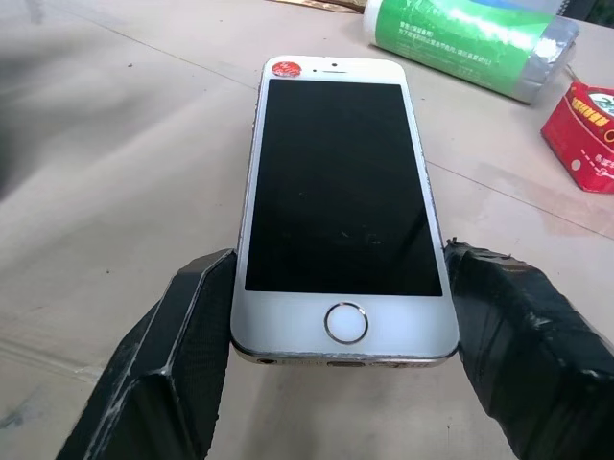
Hey, how wide's the white smartphone?
Answer:
5.5 cm
